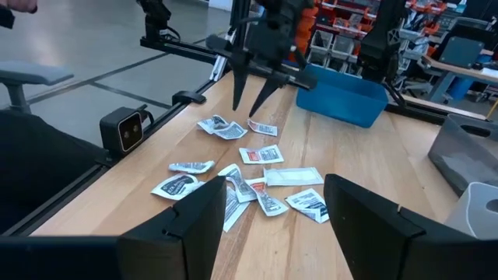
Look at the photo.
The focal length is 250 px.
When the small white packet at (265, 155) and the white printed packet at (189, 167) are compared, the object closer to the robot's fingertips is the white printed packet.
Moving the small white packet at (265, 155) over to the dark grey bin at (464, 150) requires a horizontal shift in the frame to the right.
